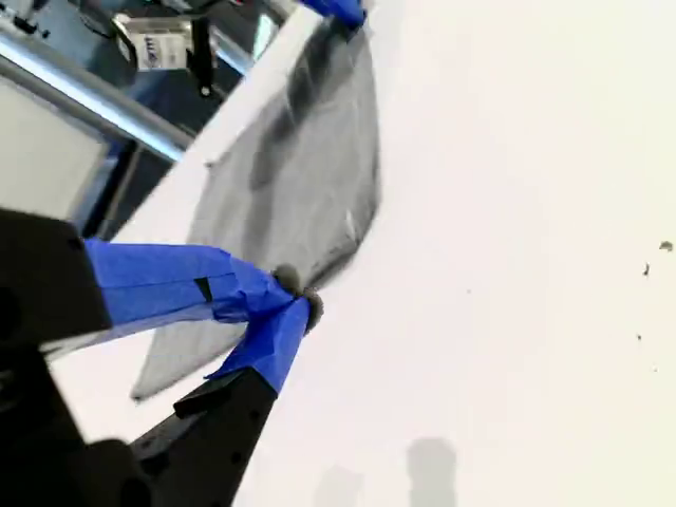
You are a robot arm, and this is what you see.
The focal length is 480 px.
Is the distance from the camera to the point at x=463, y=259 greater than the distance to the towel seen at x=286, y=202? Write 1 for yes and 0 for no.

0

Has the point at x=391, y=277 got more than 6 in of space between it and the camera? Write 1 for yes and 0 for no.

1

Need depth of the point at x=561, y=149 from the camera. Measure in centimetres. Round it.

It's about 18 cm away.

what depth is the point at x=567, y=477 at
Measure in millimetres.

I'd say 138 mm.

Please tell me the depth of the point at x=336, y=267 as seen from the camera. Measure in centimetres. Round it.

Its depth is about 27 cm.

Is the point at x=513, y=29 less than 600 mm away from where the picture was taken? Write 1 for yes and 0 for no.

1

